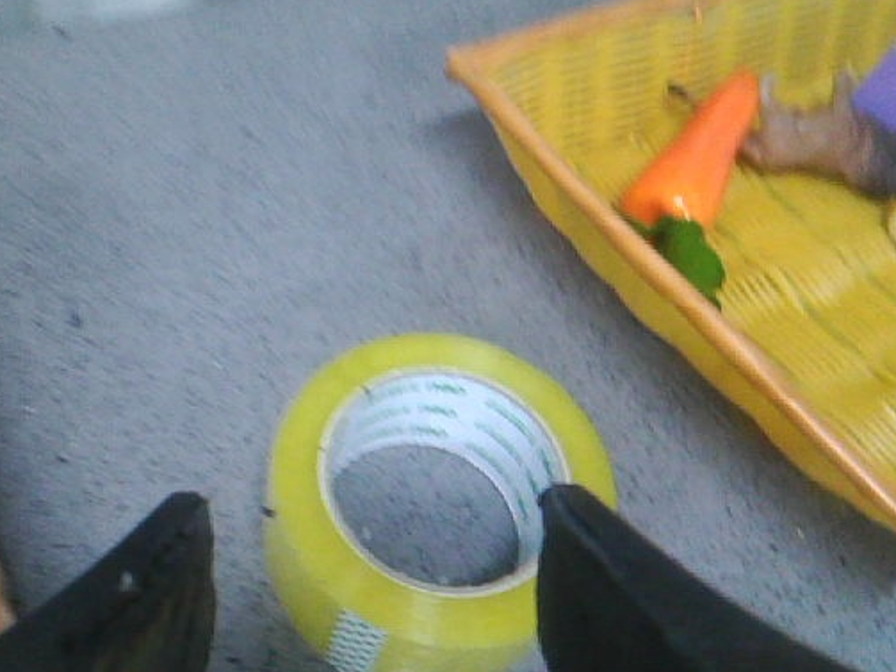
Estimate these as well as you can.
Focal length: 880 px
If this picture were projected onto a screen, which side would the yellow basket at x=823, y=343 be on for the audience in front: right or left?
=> right
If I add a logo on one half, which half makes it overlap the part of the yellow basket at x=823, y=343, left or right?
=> right
